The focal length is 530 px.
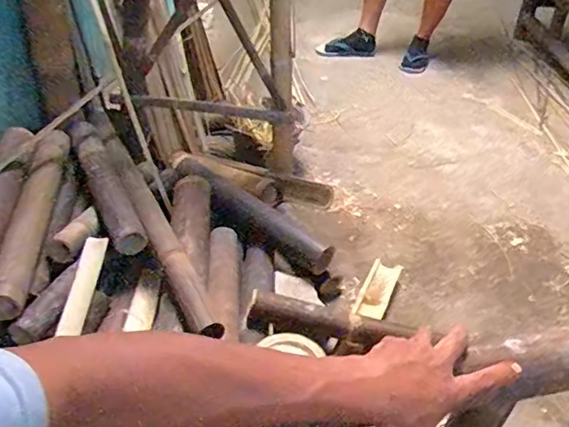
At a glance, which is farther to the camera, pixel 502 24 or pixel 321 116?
pixel 502 24

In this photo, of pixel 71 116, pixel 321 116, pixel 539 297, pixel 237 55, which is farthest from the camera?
pixel 237 55

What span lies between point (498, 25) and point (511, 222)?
4.379 feet

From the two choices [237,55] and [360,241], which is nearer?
[360,241]

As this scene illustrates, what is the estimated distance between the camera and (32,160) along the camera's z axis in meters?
1.076

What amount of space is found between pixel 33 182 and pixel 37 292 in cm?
23.0

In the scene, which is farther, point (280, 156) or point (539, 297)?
point (280, 156)

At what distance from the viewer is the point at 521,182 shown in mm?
1662

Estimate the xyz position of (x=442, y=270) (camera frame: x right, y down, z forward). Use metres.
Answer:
(0.398, 0.145, 1.330)

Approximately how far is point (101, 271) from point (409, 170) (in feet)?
3.377

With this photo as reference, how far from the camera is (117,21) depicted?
46.80 inches

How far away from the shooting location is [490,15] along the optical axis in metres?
2.416

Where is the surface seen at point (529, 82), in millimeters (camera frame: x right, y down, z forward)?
(1047, -559, 2243)

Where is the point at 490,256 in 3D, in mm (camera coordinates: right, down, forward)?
(548, 114, 1399)

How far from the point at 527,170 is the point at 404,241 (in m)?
0.606

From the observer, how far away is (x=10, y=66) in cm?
97.5

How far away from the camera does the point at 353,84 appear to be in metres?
2.213

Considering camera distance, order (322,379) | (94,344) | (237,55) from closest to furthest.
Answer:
(94,344) → (322,379) → (237,55)

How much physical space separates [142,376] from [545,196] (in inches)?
60.64

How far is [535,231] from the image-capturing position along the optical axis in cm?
147.6

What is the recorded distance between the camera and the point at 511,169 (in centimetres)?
172.5

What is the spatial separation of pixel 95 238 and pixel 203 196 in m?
0.291

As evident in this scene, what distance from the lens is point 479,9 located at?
2380 millimetres
